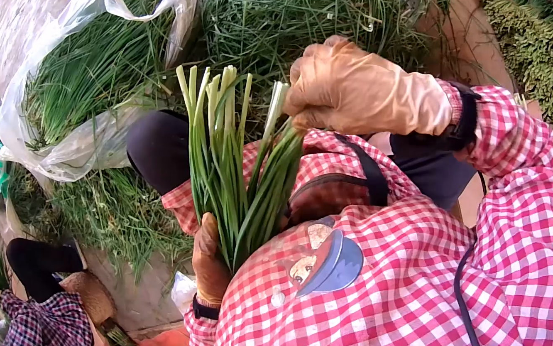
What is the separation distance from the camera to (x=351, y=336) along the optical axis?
130mm

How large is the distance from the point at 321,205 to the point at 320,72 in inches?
6.81

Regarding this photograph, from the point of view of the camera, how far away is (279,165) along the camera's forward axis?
273mm

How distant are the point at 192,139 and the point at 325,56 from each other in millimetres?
150

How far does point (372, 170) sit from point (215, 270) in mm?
239

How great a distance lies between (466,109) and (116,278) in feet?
4.151

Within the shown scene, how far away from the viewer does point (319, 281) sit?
191 mm

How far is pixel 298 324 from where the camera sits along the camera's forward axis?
164 mm

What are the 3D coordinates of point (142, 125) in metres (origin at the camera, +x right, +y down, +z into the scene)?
(-0.188, -0.062, 0.319)

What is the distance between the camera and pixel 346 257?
0.658ft

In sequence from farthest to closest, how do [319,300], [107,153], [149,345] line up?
1. [149,345]
2. [107,153]
3. [319,300]

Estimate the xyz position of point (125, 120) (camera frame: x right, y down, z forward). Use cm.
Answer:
(-35.0, -11.3, 50.9)

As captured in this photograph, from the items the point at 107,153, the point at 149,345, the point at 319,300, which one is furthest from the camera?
the point at 149,345

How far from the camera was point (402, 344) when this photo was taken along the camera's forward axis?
123 mm

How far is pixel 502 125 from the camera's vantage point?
0.512 feet

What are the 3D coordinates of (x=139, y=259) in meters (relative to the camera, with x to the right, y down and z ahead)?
(-0.542, 0.340, 0.864)

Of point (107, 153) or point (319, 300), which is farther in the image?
point (107, 153)

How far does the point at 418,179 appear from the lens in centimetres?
40.0

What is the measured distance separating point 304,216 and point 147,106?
0.422m

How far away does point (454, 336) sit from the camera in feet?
0.356

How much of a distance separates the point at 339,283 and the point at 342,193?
0.513 ft

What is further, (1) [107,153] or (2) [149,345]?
(2) [149,345]
